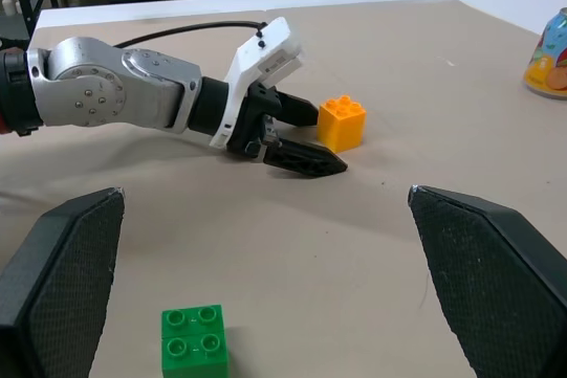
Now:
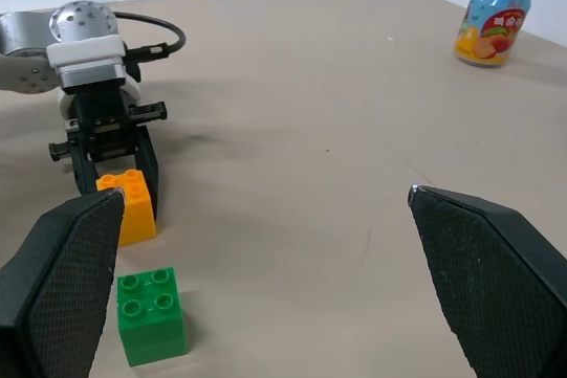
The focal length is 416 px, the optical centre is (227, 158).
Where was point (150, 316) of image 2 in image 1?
[194, 357]
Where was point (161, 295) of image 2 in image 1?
[208, 336]
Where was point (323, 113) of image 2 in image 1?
[378, 143]
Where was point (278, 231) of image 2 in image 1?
[328, 270]
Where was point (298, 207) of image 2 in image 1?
[350, 245]
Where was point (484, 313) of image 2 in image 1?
on the gripper
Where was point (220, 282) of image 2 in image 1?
[266, 321]
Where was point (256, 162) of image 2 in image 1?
[307, 193]
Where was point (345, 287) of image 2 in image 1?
[400, 339]
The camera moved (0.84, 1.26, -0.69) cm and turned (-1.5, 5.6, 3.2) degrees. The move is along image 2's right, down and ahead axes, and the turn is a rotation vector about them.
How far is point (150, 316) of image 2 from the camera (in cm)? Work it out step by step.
Same point in image 1: (194, 357)
Lens distortion: small
Corrected for the turn = (194, 357) rotated by (1.5, -5.6, -3.2) degrees = (164, 349)
Disparity in y = 349 - 316 = 33 px
Pixels from centre = 349 - 158 = 191 px
Depth = (focal length * move down - pixels from centre * move ahead) / disparity = (416 * 1.26 - 191 * (-0.69)) / 33 = (524.16 - (-131.79)) / 33 = 655.95 / 33 = 19.9 cm
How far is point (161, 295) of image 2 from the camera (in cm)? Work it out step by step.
Same point in image 1: (208, 336)
Lens distortion: small
Corrected for the turn = (208, 336) rotated by (1.5, -5.6, -3.2) degrees = (177, 327)
Disparity in y = 327 - 295 = 32 px
Pixels from centre = 327 - 158 = 169 px
Depth = (focal length * move down - pixels from centre * move ahead) / disparity = (416 * 1.26 - 169 * (-0.69)) / 32 = (524.16 - (-116.61)) / 32 = 640.77 / 32 = 20.0 cm
